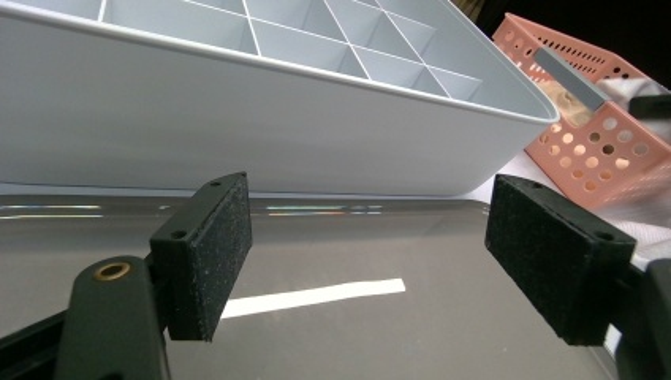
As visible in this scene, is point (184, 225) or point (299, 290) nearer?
point (184, 225)

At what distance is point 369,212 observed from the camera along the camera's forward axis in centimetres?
20.0

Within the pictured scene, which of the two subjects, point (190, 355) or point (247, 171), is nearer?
point (190, 355)

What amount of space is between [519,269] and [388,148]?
97 mm

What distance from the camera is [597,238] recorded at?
6.8 cm

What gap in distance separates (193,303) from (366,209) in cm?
14.1

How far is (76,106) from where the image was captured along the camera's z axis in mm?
111

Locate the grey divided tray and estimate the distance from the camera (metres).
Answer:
[238,135], 0.140 metres

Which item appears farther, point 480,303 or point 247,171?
point 480,303

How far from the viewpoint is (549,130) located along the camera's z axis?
13.02 inches

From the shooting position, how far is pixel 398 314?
6.45 inches

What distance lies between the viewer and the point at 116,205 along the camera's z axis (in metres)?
0.142

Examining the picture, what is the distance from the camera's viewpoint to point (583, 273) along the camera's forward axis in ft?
0.226

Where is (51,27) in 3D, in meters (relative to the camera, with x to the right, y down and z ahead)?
(-0.076, -0.043, 0.091)

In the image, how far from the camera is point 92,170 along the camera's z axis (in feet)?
0.442

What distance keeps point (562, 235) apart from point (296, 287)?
0.107 meters

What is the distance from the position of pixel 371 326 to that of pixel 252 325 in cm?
5.3

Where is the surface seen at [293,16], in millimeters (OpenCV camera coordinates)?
(-32, -133, 262)
